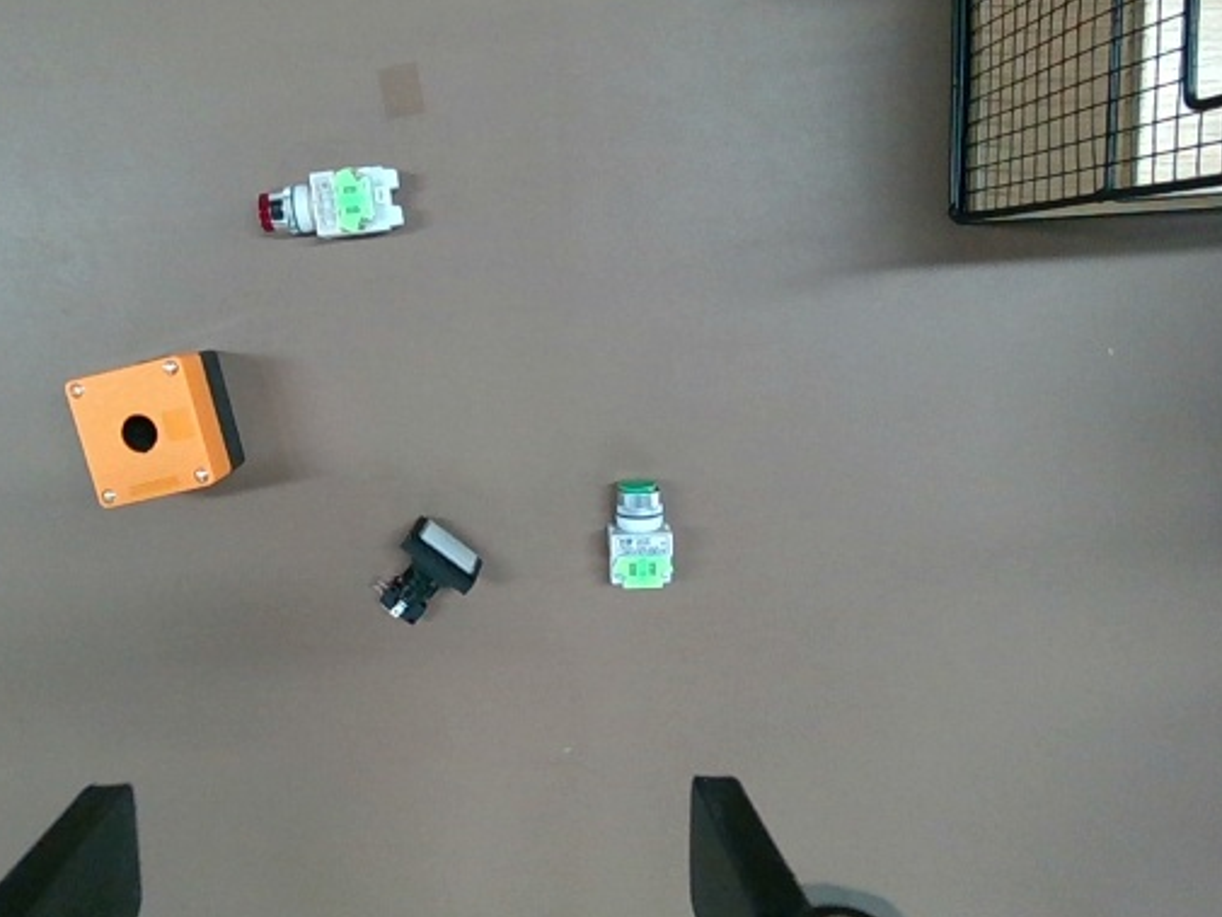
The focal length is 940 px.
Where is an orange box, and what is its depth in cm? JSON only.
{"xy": [158, 419], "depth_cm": 53.1}
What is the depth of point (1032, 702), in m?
0.602
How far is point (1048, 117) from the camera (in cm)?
47.8
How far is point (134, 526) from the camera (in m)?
0.611
